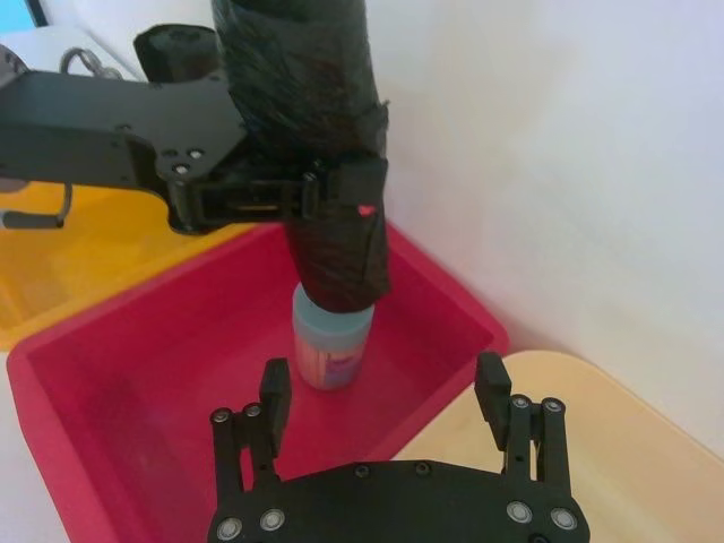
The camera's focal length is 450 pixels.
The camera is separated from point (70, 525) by 0.192 meters.
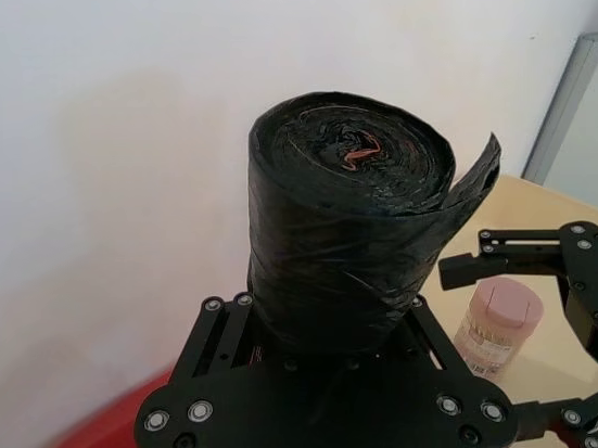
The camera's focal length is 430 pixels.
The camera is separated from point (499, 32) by 0.455 meters.
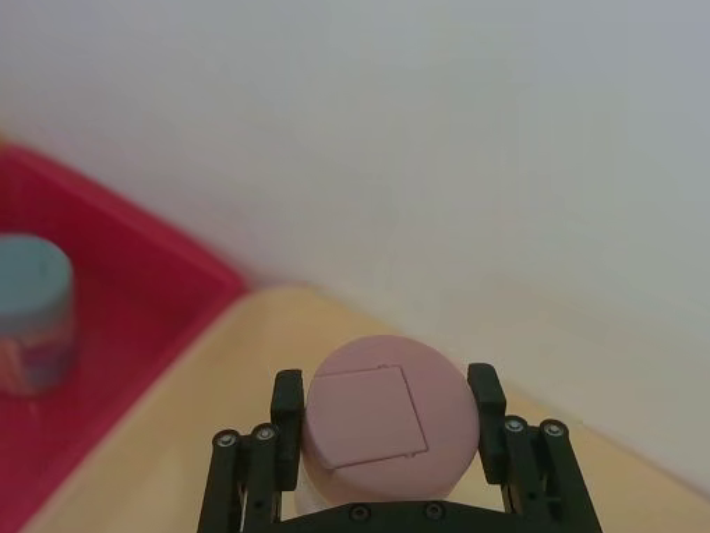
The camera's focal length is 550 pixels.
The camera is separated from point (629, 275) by 0.235 meters.
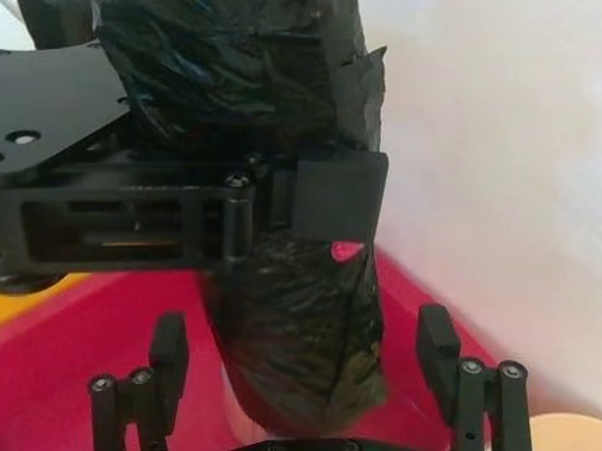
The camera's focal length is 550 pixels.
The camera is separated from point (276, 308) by 0.127 meters.
